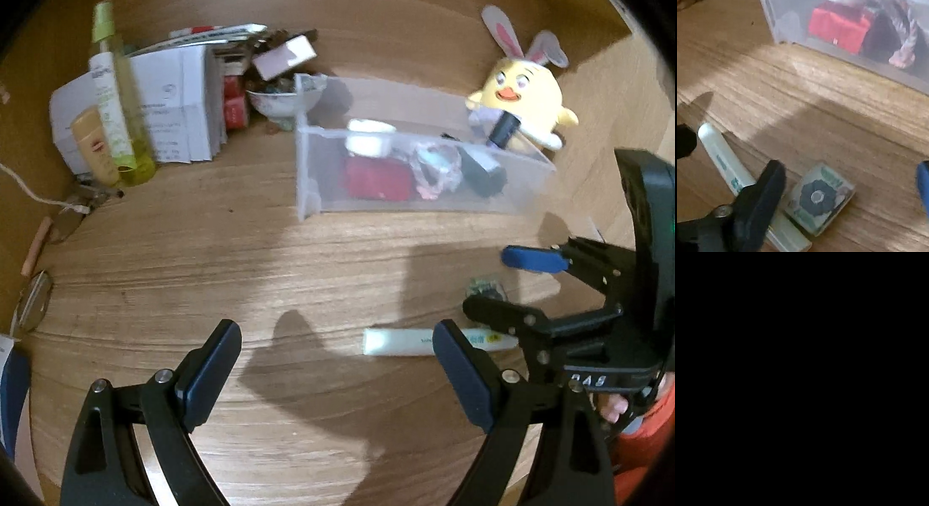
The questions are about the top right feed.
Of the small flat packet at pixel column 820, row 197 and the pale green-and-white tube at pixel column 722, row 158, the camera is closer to the small flat packet.
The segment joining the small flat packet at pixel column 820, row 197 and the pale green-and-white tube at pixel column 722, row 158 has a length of 65 mm.
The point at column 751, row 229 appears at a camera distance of 73 mm.
